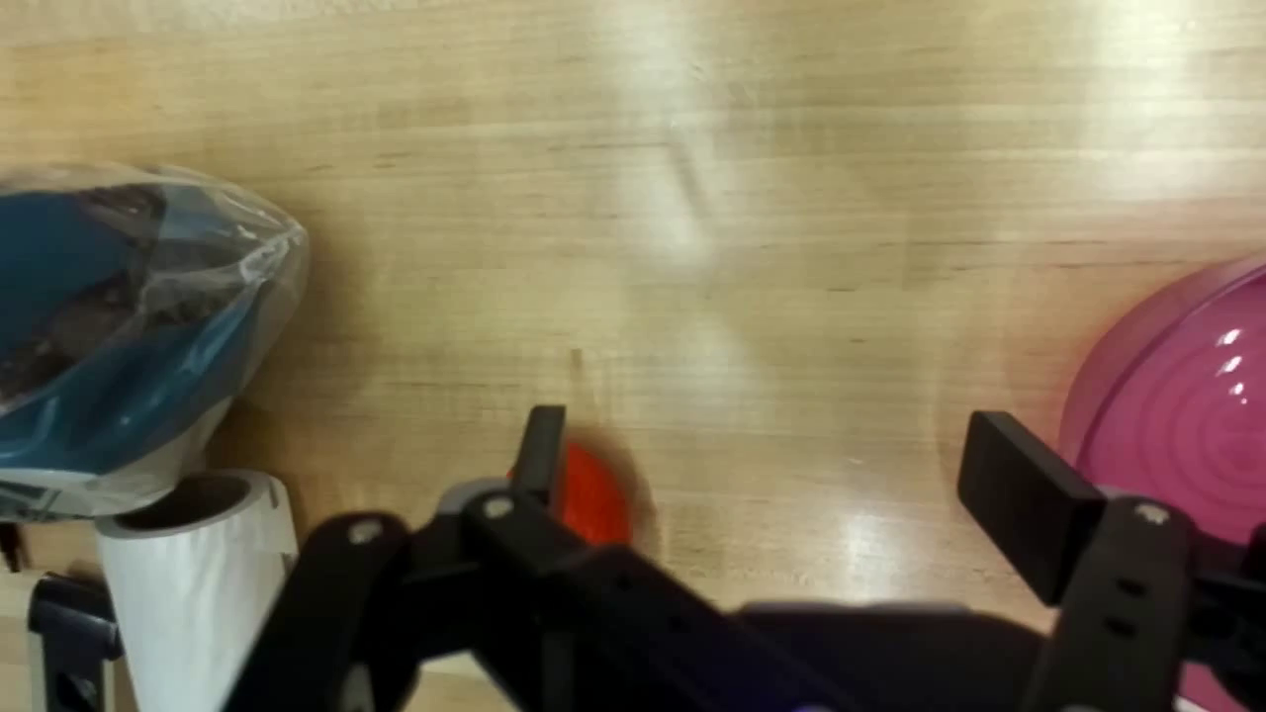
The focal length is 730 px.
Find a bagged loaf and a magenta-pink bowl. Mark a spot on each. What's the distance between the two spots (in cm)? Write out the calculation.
Bagged loaf: at (129, 326), depth ≈ 18.9 cm
Magenta-pink bowl: at (1187, 416), depth ≈ 19.8 cm
Difference in the image plane ≈ 28.3 cm
Depth difference = 19.8 − 18.9 = 0.9 cm
Straight-line distance = √(difference in the image plane² + depth difference²) = √(28.3² + 0.9²) = 28.3 cm
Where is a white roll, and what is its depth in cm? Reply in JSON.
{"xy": [203, 584], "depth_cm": 24.8}
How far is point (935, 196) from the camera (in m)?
0.202
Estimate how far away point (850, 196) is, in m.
0.207
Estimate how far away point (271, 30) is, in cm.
23.4
